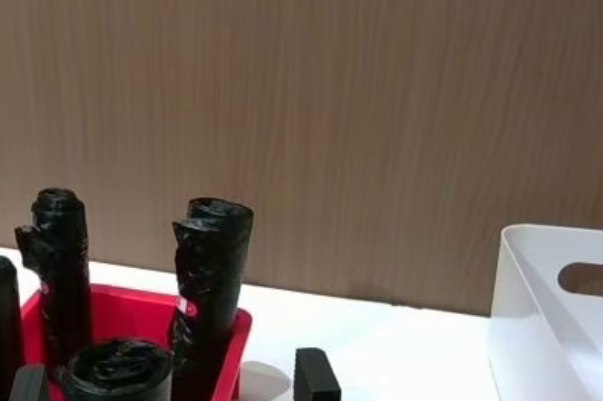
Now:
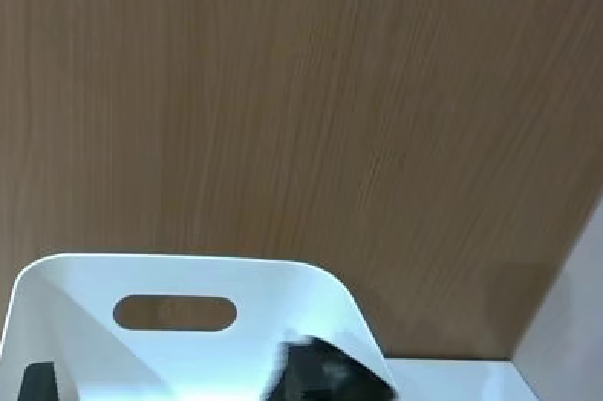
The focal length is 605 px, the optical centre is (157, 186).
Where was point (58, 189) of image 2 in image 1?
[513, 183]
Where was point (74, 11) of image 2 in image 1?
[551, 55]
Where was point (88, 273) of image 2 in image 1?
[543, 241]
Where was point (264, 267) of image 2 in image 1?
out of view
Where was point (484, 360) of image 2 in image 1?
out of view
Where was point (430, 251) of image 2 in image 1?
out of view
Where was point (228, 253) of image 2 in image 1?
out of view
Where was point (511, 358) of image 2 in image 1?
out of view
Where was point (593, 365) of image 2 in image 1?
out of view
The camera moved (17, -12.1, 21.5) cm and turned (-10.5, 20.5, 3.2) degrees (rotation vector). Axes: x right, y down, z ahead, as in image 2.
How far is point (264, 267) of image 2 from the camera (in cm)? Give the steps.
In image 1: out of view, so can't triangulate
Estimated depth ≈ 37.0 cm
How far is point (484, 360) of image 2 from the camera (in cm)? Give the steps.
In image 1: out of view, so can't triangulate
Estimated depth ≈ 48.4 cm
